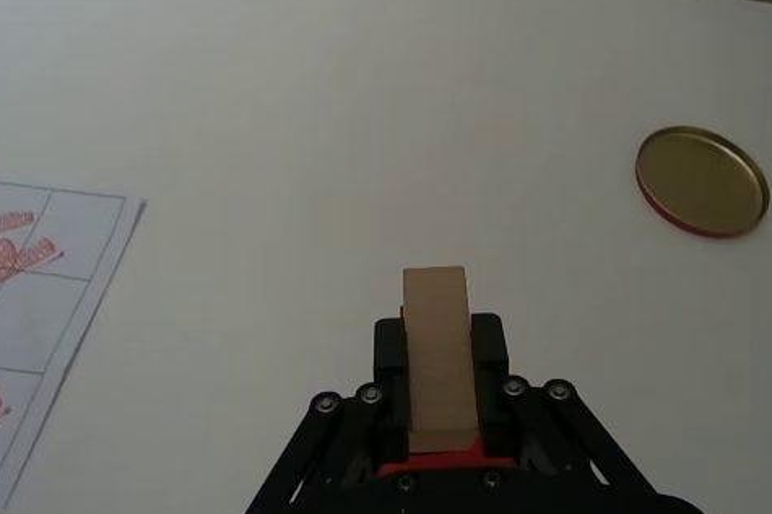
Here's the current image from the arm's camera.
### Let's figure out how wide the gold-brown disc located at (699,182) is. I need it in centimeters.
6

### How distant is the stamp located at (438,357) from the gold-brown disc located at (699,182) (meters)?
0.19

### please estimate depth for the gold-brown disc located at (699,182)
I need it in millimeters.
297

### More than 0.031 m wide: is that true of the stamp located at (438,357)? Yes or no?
No.

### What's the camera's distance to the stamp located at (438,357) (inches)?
6

